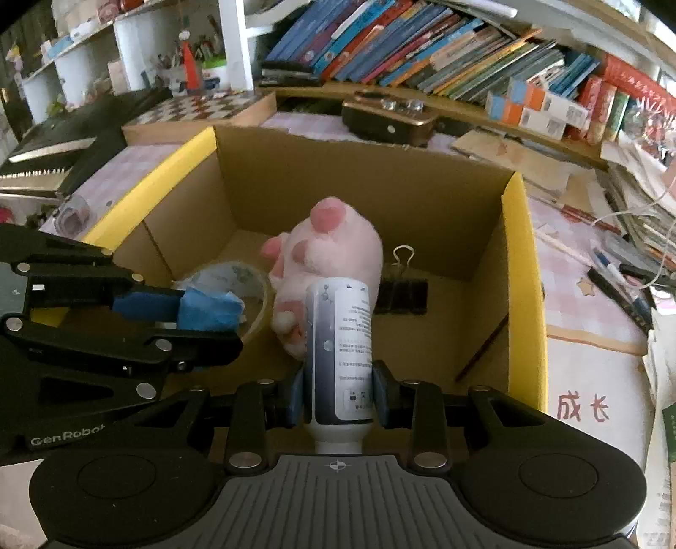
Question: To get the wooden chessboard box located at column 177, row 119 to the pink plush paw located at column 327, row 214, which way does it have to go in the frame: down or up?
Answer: down

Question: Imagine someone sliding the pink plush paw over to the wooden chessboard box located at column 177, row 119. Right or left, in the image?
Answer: left

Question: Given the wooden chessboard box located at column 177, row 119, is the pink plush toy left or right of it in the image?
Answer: right

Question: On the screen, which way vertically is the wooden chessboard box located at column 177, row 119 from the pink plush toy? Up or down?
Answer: up

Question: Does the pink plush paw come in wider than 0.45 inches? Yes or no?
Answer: Yes

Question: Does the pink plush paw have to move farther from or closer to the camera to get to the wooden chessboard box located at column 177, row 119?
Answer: farther

